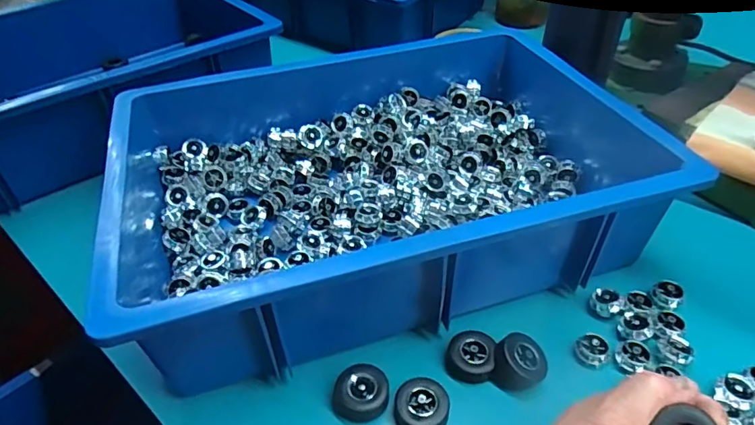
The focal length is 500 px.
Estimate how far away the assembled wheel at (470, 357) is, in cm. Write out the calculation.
Edges: (470, 330), (470, 383)
Actual size ≈ 4.0 cm
Size in pixels = 383 - 330 = 53 px
Distance = focal length · actual size / size in pixels = 500 · 4.0 / 53 = 37.7 cm
